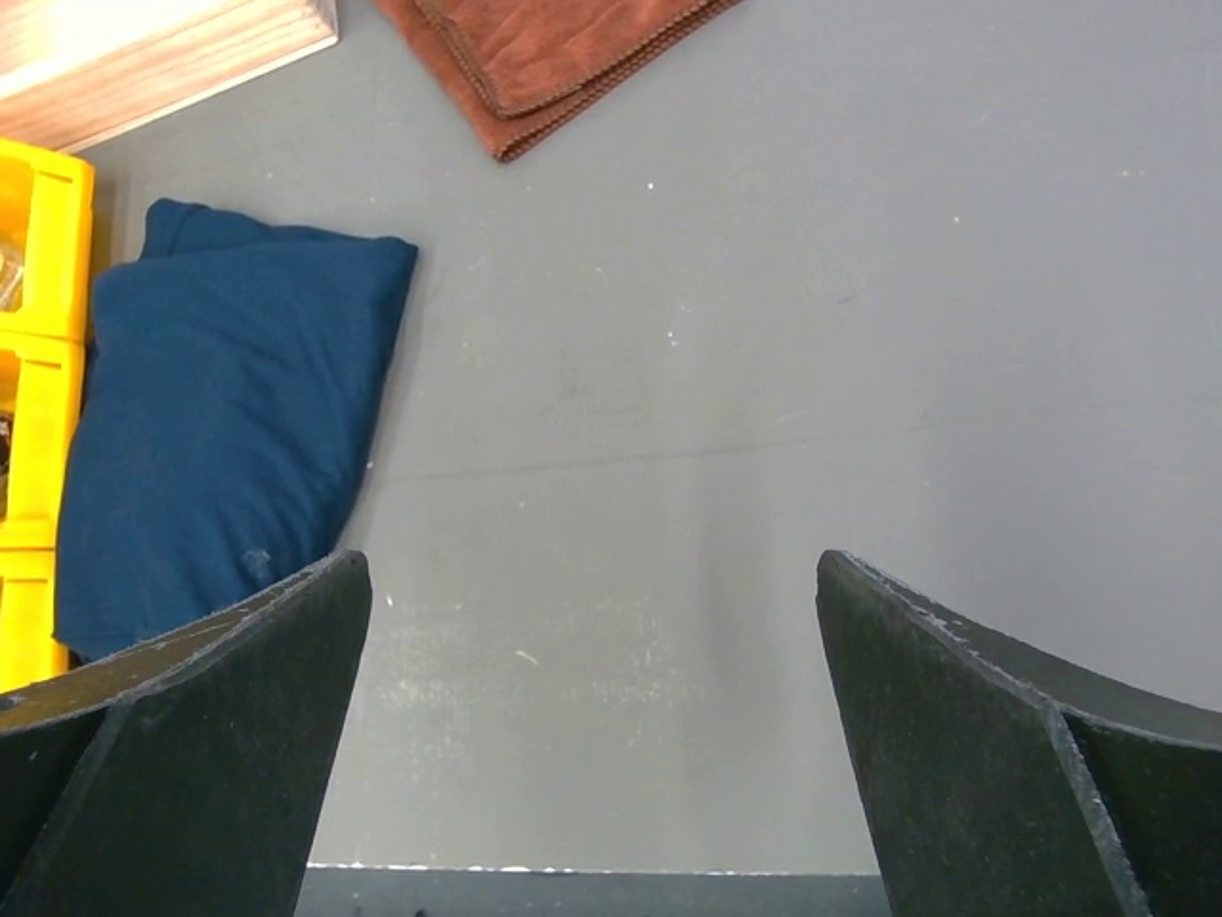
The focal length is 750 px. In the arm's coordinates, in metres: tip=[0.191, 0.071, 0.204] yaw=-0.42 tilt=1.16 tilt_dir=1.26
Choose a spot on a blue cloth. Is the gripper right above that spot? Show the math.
Blue cloth: pixel (243, 342)
Spot straight below the gripper: (711, 625)
Offset right in the image ~ -0.234 m
Offset up in the image ~ 0.145 m
Image right, in the arm's axes = (cos(yaw), sin(yaw)) = (cos(-0.42), sin(-0.42)) = (0.913, -0.408)
Image up, in the arm's axes = (-sin(yaw), cos(yaw)) = (0.408, 0.913)
Move = offset right * image right + offset up * image up = -0.234 * (0.913, -0.408) + 0.145 * (0.408, 0.913) = (-0.154, 0.228) m
New position = tip + move = (0.191, 0.071) + (-0.154, 0.228) = (0.037, 0.299) m
Distance to move = sqrt((-0.154)**2 + 0.228**2) = 0.275 m
Lined up (within 0.02 m)? 0.275 >= 0.02, so no
